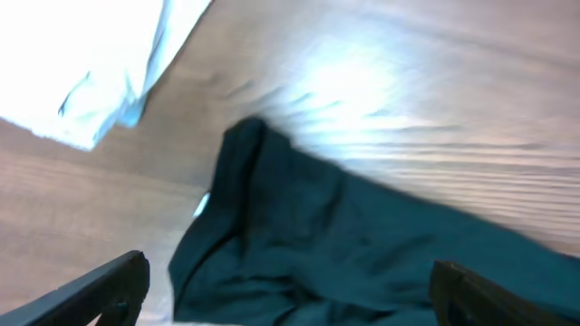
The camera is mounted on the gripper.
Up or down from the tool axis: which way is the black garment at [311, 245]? down
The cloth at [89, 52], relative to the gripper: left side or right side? left
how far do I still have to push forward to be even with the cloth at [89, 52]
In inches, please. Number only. 5.3
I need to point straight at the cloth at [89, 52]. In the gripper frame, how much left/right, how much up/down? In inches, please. left by 5.2 / up by 2.1
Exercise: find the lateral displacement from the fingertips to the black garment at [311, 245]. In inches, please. right by 0.9
